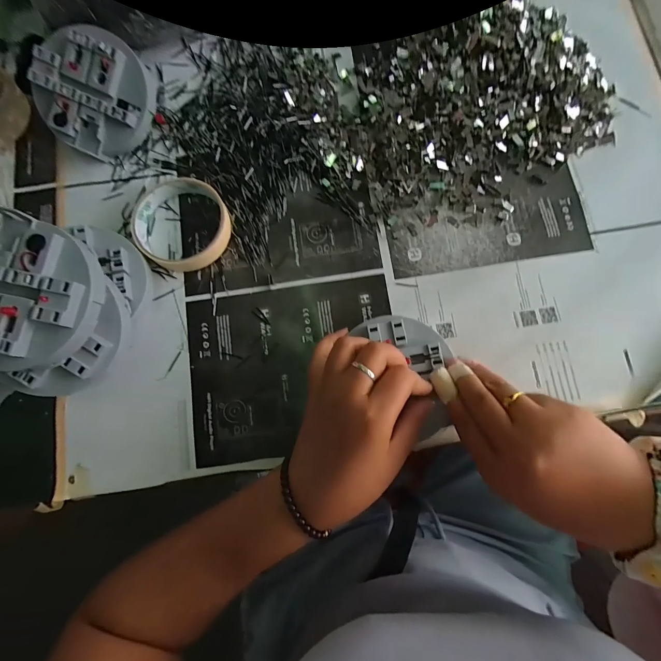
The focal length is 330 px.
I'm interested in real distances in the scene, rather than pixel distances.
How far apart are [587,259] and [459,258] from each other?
115 millimetres

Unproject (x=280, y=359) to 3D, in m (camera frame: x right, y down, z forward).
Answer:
(-0.044, 0.026, 0.291)

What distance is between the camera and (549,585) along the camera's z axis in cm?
34.9

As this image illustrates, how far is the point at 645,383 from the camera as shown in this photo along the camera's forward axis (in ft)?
0.91

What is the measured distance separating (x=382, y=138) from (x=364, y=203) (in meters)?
0.06

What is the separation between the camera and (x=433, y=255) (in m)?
0.30

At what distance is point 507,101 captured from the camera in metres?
0.31

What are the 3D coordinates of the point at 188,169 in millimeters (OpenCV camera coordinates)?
(-137, -155, 322)

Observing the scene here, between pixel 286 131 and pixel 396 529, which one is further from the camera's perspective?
pixel 396 529

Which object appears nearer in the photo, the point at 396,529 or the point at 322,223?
the point at 322,223

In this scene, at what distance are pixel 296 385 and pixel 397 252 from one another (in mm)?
151

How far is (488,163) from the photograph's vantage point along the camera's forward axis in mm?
317

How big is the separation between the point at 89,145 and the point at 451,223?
0.34 m

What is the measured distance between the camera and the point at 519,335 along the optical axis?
0.29 meters

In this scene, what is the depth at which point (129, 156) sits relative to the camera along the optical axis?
32.5 centimetres

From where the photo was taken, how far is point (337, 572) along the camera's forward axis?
359mm

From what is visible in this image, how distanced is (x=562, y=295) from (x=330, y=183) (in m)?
0.23

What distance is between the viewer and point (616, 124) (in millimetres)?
319

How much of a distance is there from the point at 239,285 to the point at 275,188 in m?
0.10

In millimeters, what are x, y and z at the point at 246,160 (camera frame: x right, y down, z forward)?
(-80, -162, 319)
